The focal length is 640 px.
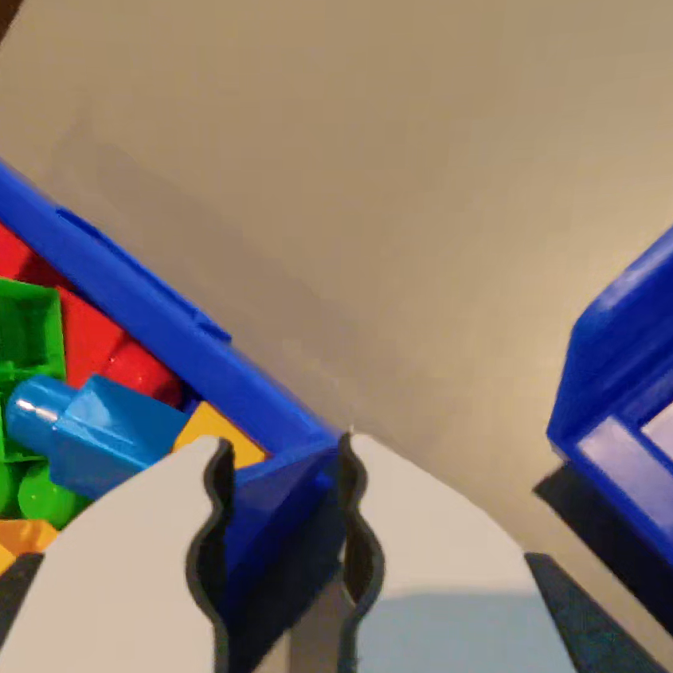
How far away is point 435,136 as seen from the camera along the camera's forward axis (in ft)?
0.836

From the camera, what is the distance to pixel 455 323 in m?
0.233

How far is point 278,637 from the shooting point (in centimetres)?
22.0

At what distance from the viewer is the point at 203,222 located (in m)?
0.280

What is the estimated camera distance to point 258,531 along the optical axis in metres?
0.191

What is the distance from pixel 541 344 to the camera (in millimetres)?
221

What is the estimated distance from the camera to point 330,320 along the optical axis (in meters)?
0.249

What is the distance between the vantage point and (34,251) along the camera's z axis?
0.796 ft

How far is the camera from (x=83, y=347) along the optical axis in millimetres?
244
